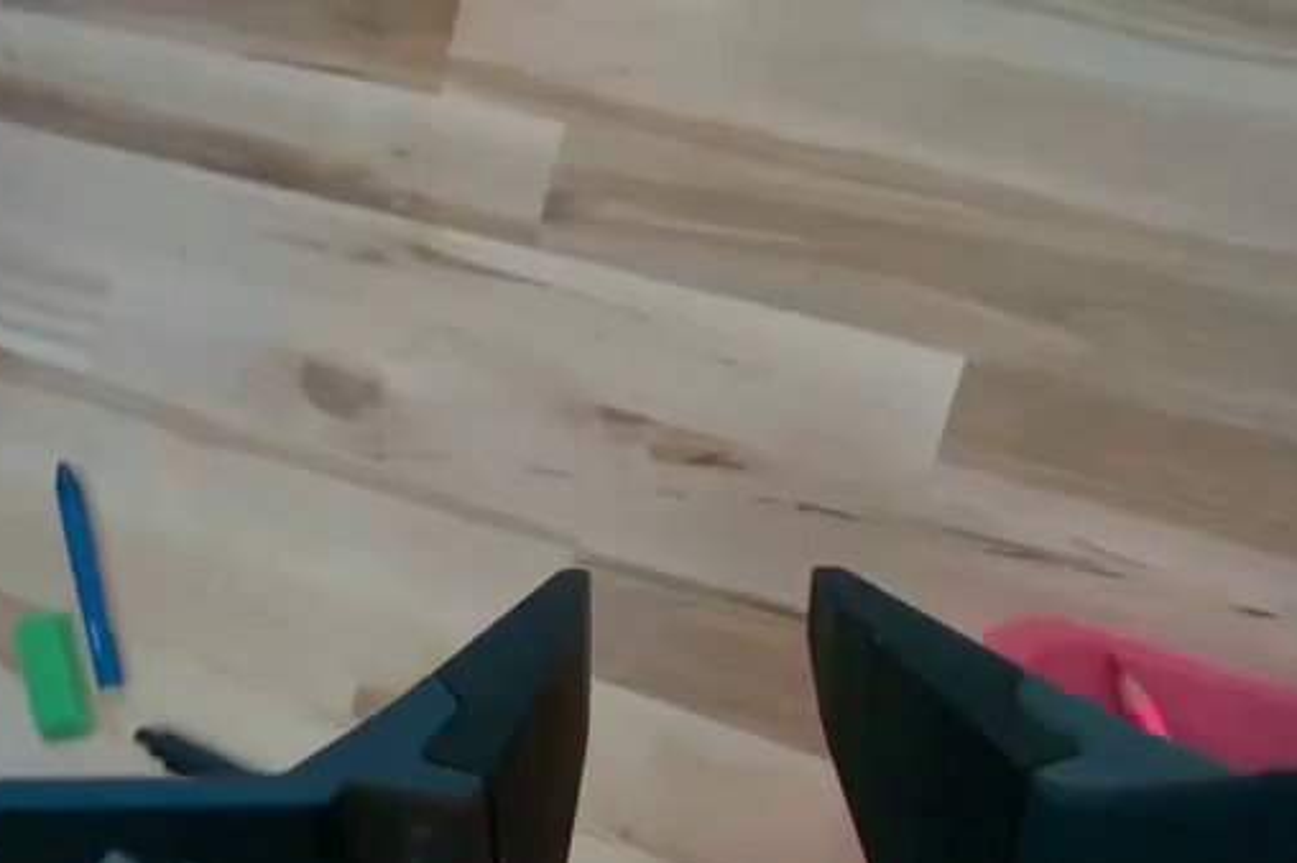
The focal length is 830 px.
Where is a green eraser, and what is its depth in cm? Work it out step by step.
Pixel: (44, 629)
Edges: (40, 610), (64, 738)
Apparent size = sqrt((64 - 40)^2 + (738 - 610)^2) = 130 px
Actual size: about 5.1 cm
Depth = focal length * actual size / apparent size = 830 * 5.1 / 130 = 32.6 cm
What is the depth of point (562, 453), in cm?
27.8
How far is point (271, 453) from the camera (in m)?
0.303
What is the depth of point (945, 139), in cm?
25.1
